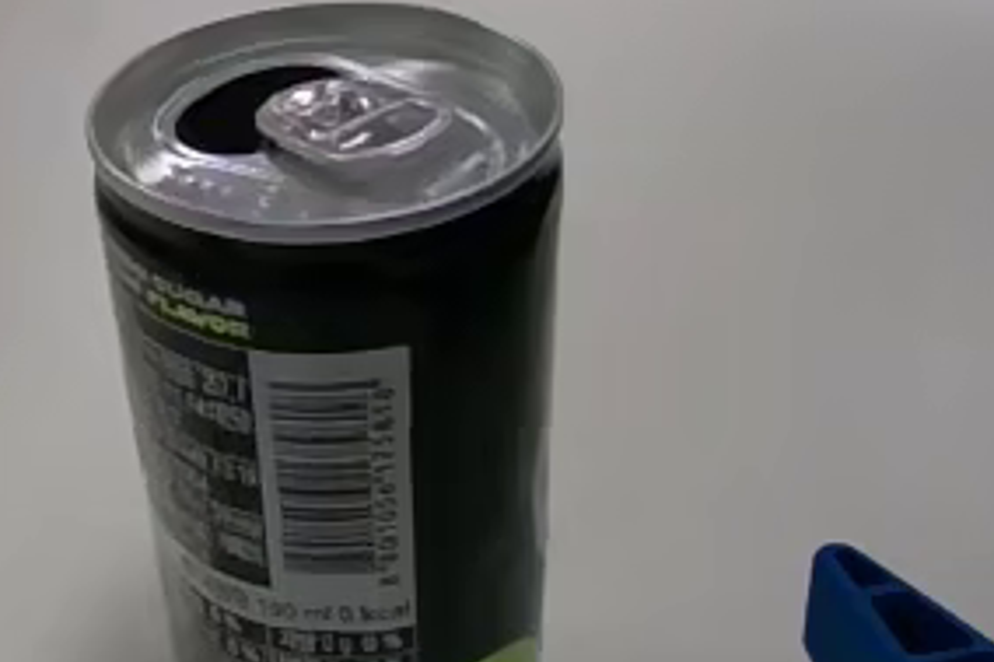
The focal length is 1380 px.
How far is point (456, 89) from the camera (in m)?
0.155
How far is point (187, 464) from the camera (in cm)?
15.5
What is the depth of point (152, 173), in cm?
14.3
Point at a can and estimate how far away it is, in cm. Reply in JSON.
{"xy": [337, 299], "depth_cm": 13.6}
